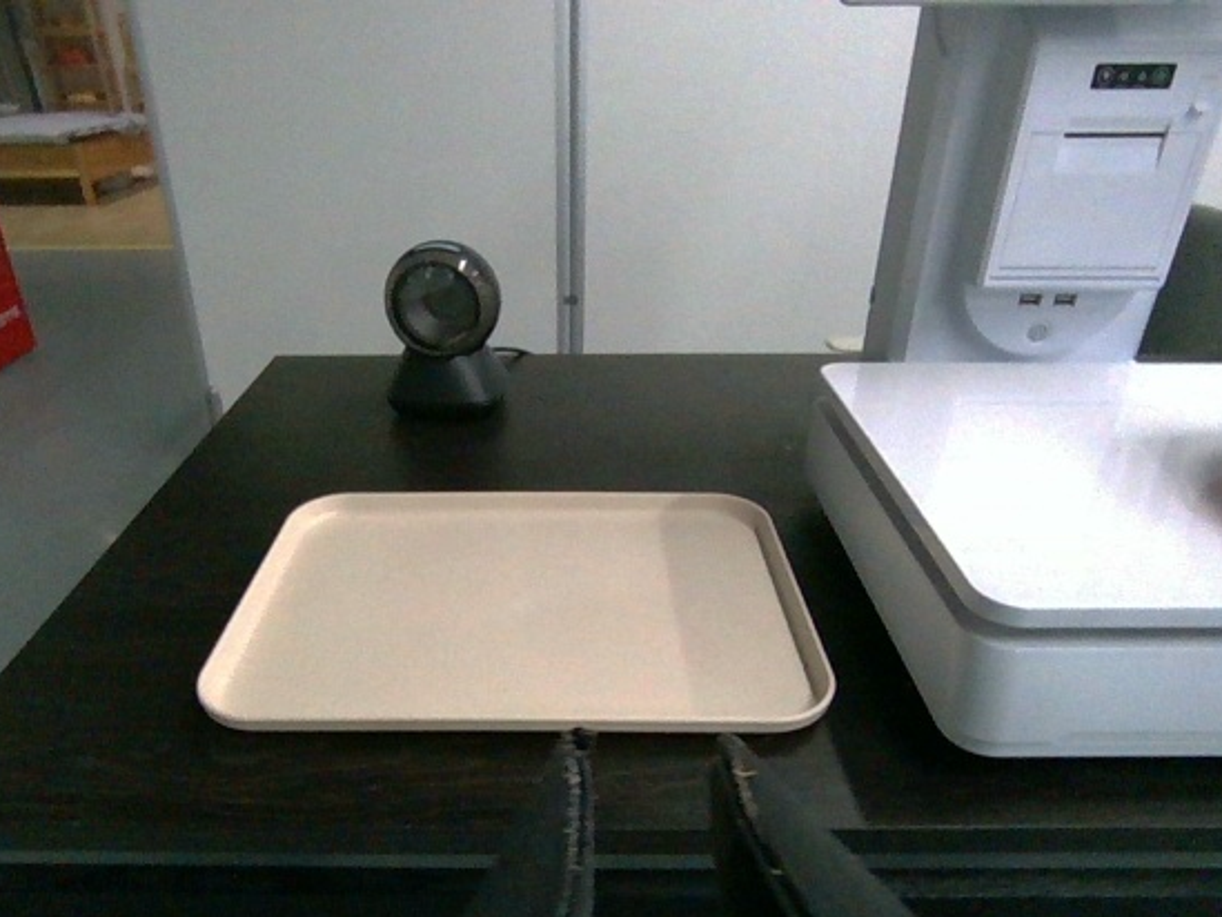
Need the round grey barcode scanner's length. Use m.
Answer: 0.136 metres
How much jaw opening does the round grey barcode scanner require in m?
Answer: 0.080 metres
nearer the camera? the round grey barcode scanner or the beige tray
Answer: the beige tray
